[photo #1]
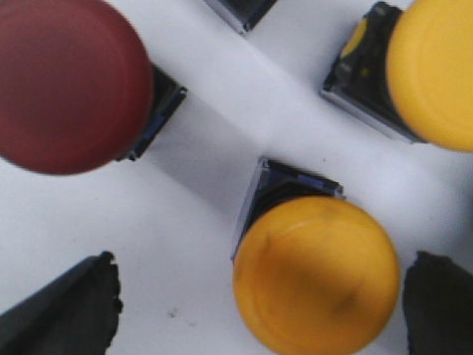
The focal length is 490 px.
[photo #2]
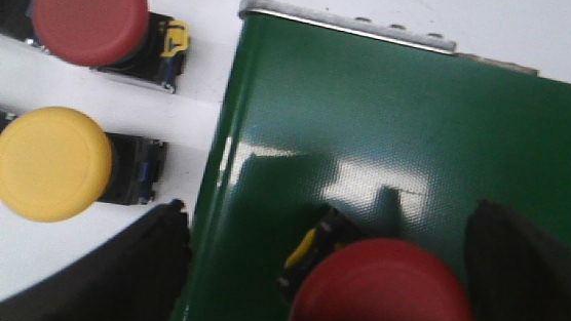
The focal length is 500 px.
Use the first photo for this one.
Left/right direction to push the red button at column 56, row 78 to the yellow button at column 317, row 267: right.
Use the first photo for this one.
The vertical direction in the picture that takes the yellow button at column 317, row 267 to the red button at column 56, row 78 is up.
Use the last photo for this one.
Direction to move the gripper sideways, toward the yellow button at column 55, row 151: left.
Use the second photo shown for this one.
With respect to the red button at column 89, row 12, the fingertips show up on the right side of the frame.
